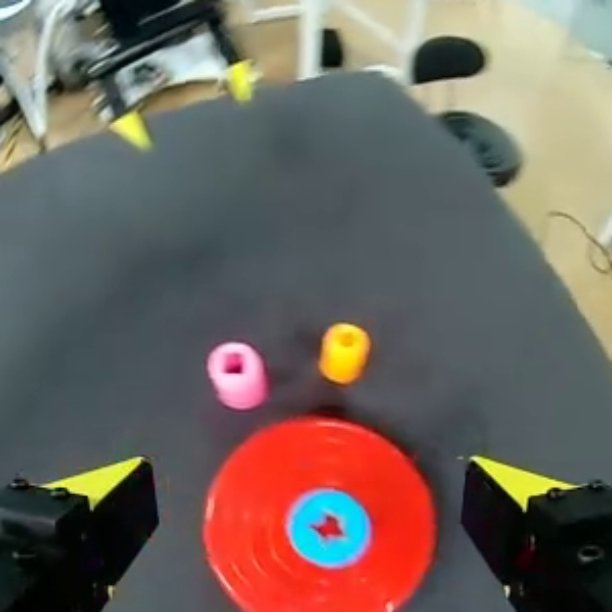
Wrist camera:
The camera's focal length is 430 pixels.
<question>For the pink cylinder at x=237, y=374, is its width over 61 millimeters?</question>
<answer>no</answer>
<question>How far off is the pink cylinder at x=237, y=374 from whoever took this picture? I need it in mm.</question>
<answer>323 millimeters.</answer>
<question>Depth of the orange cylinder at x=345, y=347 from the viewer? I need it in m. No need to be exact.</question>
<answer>Its depth is about 0.33 meters.</answer>
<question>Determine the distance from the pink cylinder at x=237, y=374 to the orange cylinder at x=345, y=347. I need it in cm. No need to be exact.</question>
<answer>9 centimeters or so.</answer>
